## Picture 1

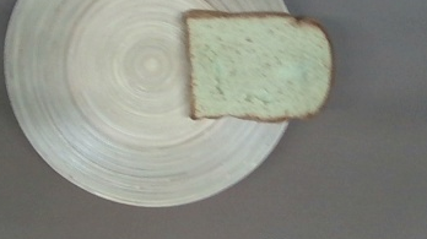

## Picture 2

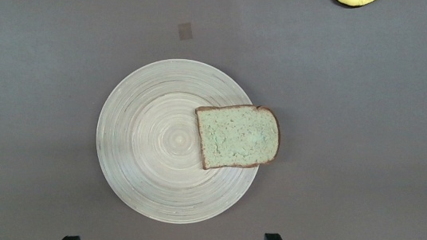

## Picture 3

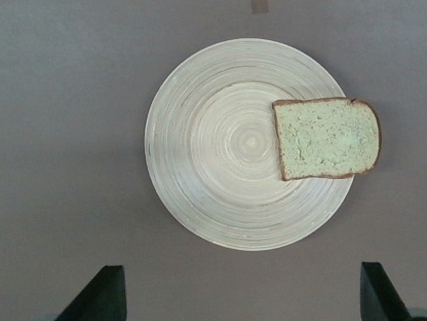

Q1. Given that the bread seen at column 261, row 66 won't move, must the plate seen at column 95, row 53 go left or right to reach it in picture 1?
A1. right

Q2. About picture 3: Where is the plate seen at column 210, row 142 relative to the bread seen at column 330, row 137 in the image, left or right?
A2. left

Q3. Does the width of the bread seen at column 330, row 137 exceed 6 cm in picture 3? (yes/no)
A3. yes

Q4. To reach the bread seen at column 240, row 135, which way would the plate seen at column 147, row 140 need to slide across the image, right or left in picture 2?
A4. right

